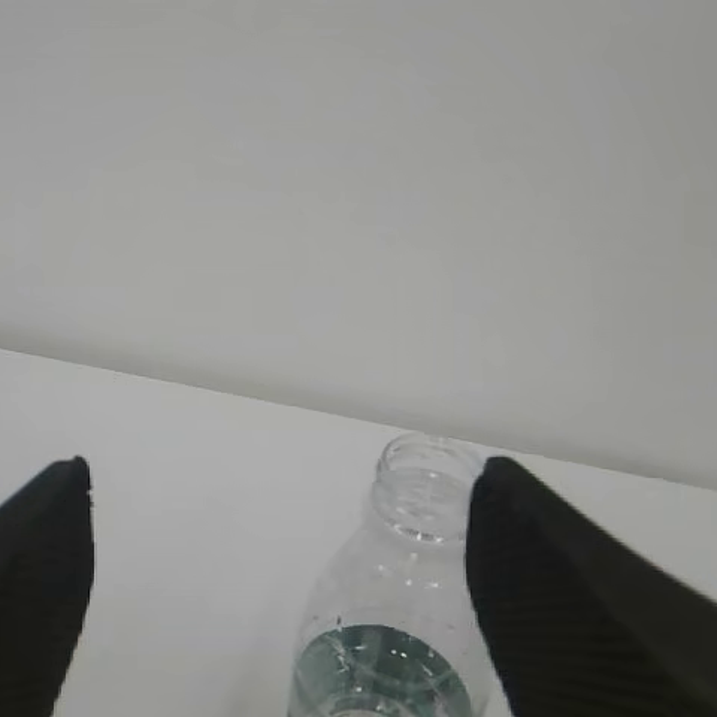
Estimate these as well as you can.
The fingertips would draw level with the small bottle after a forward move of 0.045 metres.
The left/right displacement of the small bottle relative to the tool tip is 0.031 metres to the right.
